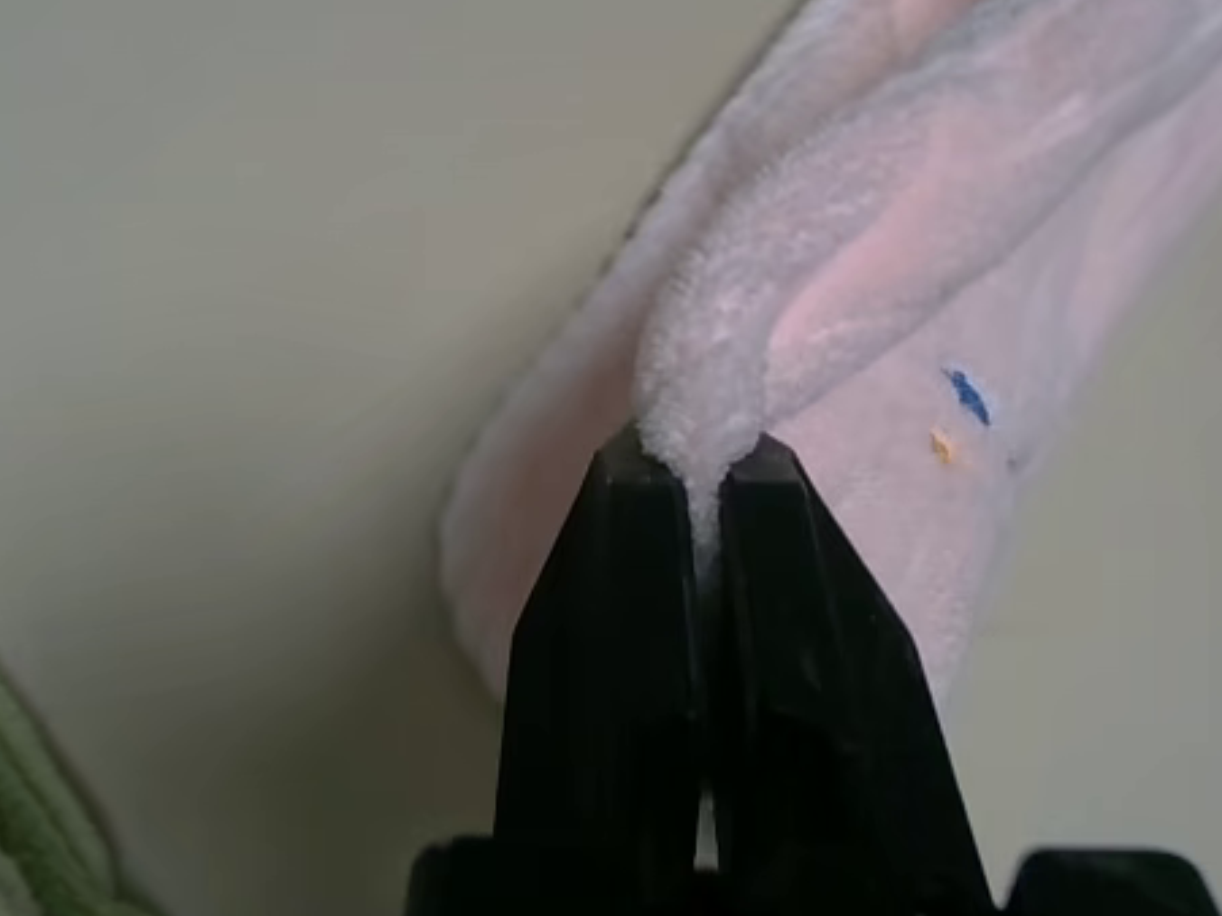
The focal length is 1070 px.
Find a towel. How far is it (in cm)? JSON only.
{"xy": [1109, 55], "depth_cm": 20.7}
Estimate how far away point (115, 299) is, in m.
0.217
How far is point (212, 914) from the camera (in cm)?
17.4
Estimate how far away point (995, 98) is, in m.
0.190
